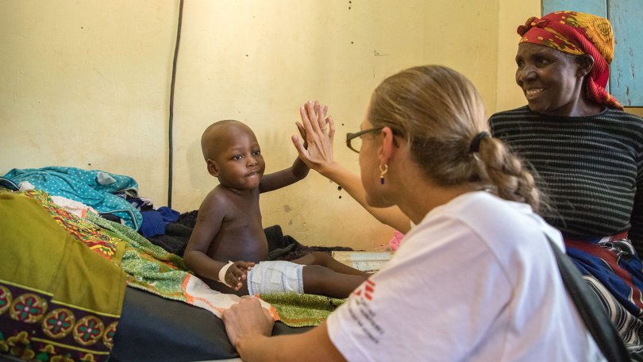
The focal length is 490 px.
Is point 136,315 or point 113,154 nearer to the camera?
point 136,315

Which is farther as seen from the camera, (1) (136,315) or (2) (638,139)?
(2) (638,139)

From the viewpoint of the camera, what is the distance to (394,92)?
992 mm

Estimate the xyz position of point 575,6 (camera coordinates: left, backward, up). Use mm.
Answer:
(-1149, -2209, 789)

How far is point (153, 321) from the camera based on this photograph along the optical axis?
1.31 m

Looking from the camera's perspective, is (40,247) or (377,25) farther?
(377,25)

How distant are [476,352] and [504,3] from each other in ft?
7.94

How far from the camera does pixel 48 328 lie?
1192mm

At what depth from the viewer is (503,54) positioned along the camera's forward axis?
2727 millimetres

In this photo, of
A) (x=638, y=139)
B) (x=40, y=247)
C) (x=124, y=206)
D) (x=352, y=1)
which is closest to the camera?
(x=40, y=247)

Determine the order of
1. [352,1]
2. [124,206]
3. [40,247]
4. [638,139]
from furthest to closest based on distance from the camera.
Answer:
[352,1]
[124,206]
[638,139]
[40,247]

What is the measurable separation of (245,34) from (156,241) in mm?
1139

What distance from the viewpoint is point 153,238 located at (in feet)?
7.16

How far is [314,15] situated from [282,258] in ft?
4.22

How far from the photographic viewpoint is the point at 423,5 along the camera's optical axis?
106 inches

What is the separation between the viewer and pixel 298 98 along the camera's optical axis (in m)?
2.61

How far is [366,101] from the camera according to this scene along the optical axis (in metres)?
2.68

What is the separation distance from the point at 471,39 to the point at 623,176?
1.40 meters

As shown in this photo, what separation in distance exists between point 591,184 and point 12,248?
1.67m

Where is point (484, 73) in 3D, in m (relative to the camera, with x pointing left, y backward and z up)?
(-0.93, -2.78, 0.61)

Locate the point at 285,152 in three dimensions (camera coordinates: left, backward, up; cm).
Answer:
(19, -261, 15)

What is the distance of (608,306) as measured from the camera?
1341 millimetres

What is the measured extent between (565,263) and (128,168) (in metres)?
2.17
